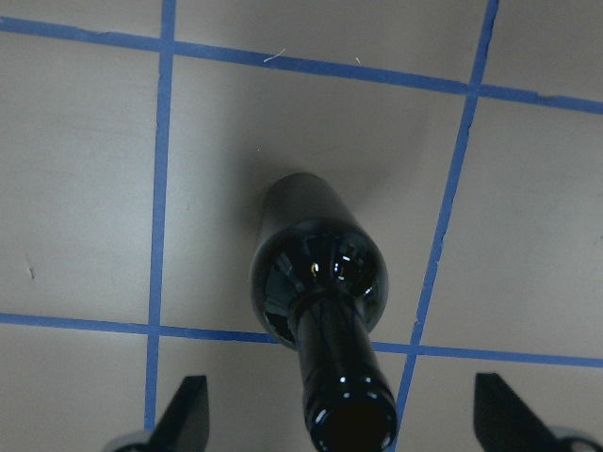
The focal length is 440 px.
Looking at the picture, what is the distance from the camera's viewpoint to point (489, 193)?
0.37 metres

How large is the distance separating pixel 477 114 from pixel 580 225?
14.4 centimetres

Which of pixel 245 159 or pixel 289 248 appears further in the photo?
pixel 245 159

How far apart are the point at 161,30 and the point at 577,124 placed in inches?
13.41

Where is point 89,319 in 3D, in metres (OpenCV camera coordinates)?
(-0.191, 0.083, 0.383)

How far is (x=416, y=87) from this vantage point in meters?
0.34

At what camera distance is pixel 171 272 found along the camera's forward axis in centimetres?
37.6

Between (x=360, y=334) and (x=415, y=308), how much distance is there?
0.837ft

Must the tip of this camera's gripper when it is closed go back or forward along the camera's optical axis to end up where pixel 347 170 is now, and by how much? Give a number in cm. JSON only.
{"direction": "forward", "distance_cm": 20.0}

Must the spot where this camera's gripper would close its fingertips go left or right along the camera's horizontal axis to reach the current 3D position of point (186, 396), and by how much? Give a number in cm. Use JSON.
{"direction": "left", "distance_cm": 4.7}

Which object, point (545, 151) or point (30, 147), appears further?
point (545, 151)

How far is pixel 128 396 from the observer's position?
1.339 ft

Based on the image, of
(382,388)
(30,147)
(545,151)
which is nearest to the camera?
(382,388)

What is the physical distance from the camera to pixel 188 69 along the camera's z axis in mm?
330

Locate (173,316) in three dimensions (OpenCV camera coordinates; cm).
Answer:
(-11.7, 8.2, 38.8)

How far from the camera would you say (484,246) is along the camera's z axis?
389 mm

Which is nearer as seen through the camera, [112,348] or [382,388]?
[382,388]

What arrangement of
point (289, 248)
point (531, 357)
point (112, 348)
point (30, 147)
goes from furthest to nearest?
1. point (531, 357)
2. point (112, 348)
3. point (30, 147)
4. point (289, 248)

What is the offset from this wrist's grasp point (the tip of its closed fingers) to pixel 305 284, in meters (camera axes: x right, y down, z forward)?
(-0.012, -0.031, 0.037)

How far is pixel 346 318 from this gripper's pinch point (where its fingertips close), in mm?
24

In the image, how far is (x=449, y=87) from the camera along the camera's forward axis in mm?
347

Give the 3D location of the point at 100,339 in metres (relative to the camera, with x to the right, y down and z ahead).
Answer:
(-0.184, 0.102, 0.389)

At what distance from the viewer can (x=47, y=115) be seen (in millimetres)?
333

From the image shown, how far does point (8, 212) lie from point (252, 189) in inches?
7.77

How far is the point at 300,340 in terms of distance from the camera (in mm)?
175

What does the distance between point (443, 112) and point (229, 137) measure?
0.17m

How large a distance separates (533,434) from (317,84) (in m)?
0.28
